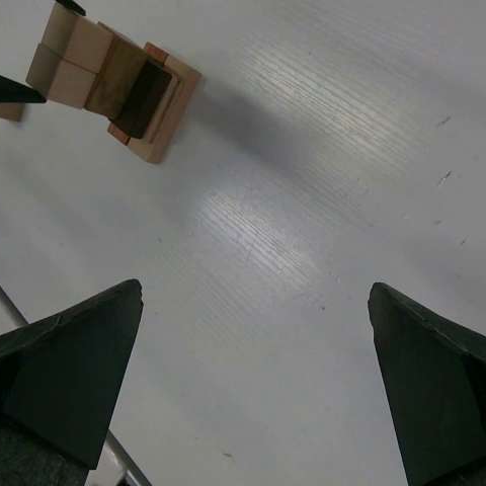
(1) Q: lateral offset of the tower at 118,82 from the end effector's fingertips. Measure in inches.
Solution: 4.3 in to the left to line up with the tower at 118,82.
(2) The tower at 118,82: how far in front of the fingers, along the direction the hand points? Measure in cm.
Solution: 20.4 cm along the approach axis.
